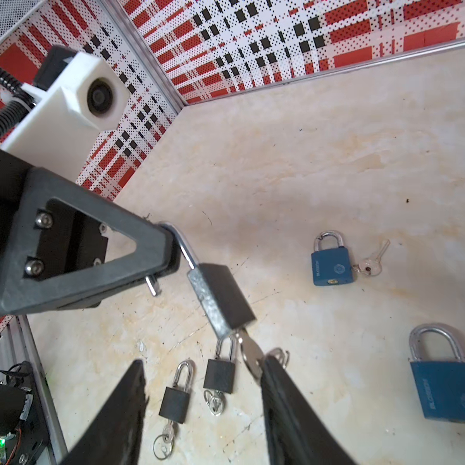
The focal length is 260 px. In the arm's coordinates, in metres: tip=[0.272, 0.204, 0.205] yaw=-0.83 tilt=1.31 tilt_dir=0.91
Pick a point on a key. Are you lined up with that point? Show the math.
Key: at (251, 353)
Spot straight below the gripper: (325, 448)
Offset right in the picture ≈ 0.020 m (measured in the arm's xy plane; from this camera angle, the point appears left of the landing spot)
Offset up in the picture ≈ 0.004 m
Picture right, in the arm's axes = (cos(yaw), sin(yaw)) = (cos(-0.83), sin(-0.83)) = (0.675, -0.738)
Picture up, in the arm's axes = (-sin(yaw), cos(yaw)) = (0.738, 0.675)
Move = offset right · picture right + offset up · picture up = 0.020 · (0.675, -0.738) + 0.004 · (0.738, 0.675) = (0.016, -0.012) m
New position = tip + move = (0.272, 0.204) + (0.016, -0.012) = (0.288, 0.192) m
Length of the move = √(0.016² + (-0.012)²) = 0.02000 m
Lined up (within 0.02 m)? 0.02000 ≥ 0.02, so no
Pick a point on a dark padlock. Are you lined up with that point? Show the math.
Dark padlock: at (222, 299)
Spot straight below the gripper: (325, 448)
Offset right in the picture ≈ 0.015 m (measured in the arm's xy plane; from this camera angle, the point appears left of the landing spot)
Offset up in the picture ≈ 0.021 m
Picture right, in the arm's axes = (cos(yaw), sin(yaw)) = (cos(-0.83), sin(-0.83)) = (0.675, -0.738)
Picture up, in the arm's axes = (-sin(yaw), cos(yaw)) = (0.738, 0.675)
Move = offset right · picture right + offset up · picture up = 0.015 · (0.675, -0.738) + 0.021 · (0.738, 0.675) = (0.026, 0.003) m
New position = tip + move = (0.272, 0.204) + (0.026, 0.003) = (0.298, 0.207) m
Length of the move = √(0.026² + 0.003²) = 0.026 m
Lined up (within 0.02 m)? 0.026 ≥ 0.02, so no
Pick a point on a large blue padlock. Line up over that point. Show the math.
Large blue padlock: at (452, 396)
Spot straight below the gripper: (325, 448)
Offset right in the picture ≈ 0.096 m
Offset up in the picture ≈ 0.018 m
Picture right, in the arm's axes = (cos(yaw), sin(yaw)) = (cos(-0.83), sin(-0.83)) = (0.675, -0.738)
Picture up, in the arm's axes = (-sin(yaw), cos(yaw)) = (0.738, 0.675)
Move = offset right · picture right + offset up · picture up = 0.096 · (0.675, -0.738) + 0.018 · (0.738, 0.675) = (0.078, -0.059) m
New position = tip + move = (0.272, 0.204) + (0.078, -0.059) = (0.350, 0.145) m
Length of the move = √(0.078² + (-0.059)²) = 0.098 m
Lined up to begin with (within 0.02 m)? 0.098 ≥ 0.02, so no
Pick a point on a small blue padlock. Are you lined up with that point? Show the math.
Small blue padlock: at (331, 266)
Spot straight below the gripper: (325, 448)
Offset right in the picture ≈ 0.058 m
Offset up in the picture ≈ 0.136 m
Picture right, in the arm's axes = (cos(yaw), sin(yaw)) = (cos(-0.83), sin(-0.83)) = (0.675, -0.738)
Picture up, in the arm's axes = (-sin(yaw), cos(yaw)) = (0.738, 0.675)
Move = offset right · picture right + offset up · picture up = 0.058 · (0.675, -0.738) + 0.136 · (0.738, 0.675) = (0.140, 0.049) m
New position = tip + move = (0.272, 0.204) + (0.140, 0.049) = (0.412, 0.253) m
Length of the move = √(0.140² + 0.049²) = 0.148 m
Lined up (within 0.02 m)? 0.148 ≥ 0.02, so no
